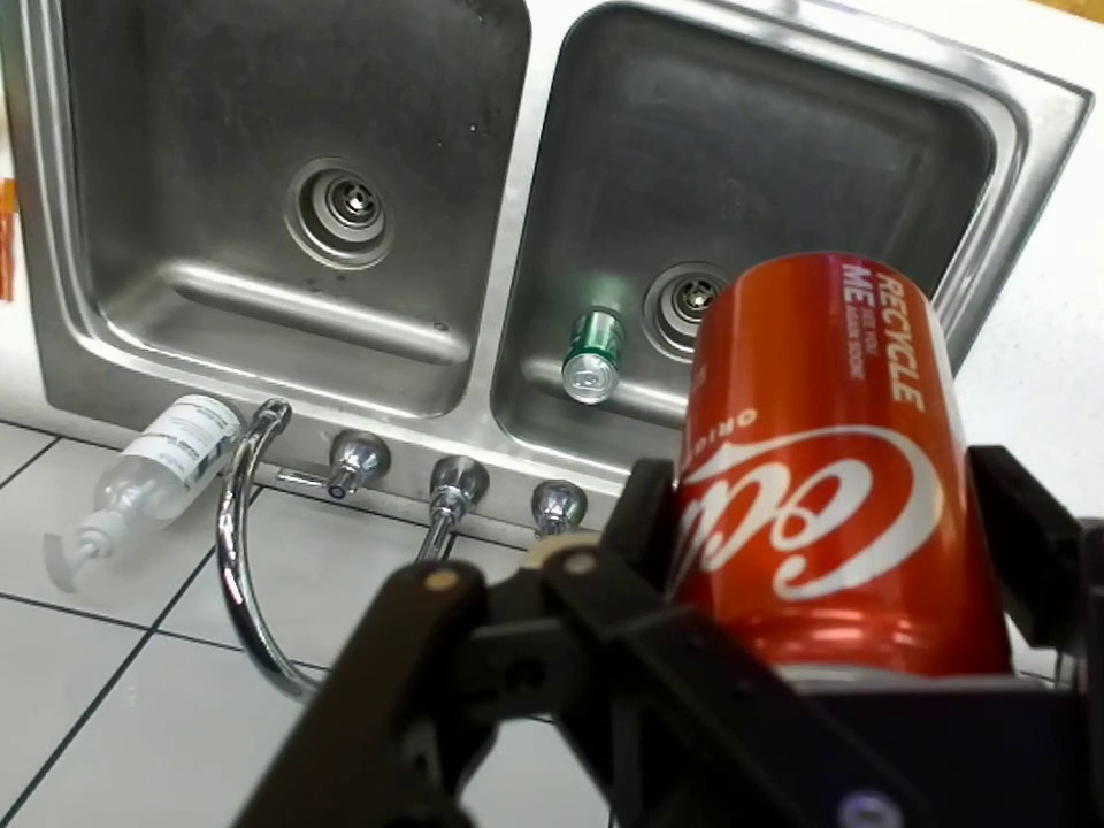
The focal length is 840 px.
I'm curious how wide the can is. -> 51mm
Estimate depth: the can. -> 137mm
